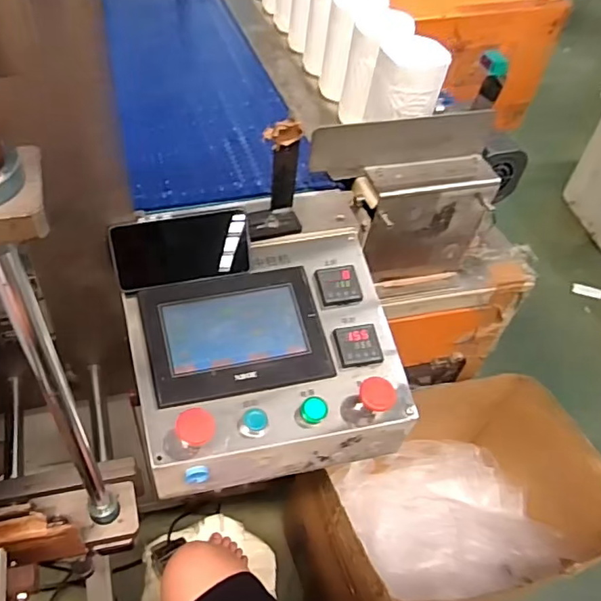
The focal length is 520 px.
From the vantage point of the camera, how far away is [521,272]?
0.944 m

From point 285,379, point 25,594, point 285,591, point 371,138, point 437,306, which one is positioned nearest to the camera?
point 25,594

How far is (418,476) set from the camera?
4.005 ft

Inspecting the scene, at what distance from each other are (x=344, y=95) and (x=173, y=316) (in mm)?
483

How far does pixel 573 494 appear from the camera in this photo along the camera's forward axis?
3.446 feet

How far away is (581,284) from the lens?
214.6 centimetres

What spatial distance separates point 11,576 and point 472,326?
2.671 ft

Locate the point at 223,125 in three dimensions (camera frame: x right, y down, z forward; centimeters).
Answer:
(-13.0, -26.4, 88.7)

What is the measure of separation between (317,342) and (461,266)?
0.390 metres

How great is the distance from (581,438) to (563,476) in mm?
101

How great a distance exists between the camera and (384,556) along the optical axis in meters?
1.077

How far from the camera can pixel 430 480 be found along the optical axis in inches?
47.48

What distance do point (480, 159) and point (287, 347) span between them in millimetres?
420

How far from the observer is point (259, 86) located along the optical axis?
3.248 ft

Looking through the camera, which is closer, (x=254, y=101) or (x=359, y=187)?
(x=359, y=187)

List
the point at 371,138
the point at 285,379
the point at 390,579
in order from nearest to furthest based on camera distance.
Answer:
1. the point at 285,379
2. the point at 371,138
3. the point at 390,579

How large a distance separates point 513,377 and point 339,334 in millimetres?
644

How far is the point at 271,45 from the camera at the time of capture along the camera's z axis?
1128 millimetres

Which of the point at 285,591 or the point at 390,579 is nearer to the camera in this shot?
the point at 390,579

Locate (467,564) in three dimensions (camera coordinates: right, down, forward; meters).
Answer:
(0.333, 0.538, 1.038)

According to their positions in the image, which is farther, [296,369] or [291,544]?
[291,544]

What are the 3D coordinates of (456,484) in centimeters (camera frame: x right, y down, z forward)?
(34.5, 42.3, 119.1)

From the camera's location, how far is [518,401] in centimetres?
113.4
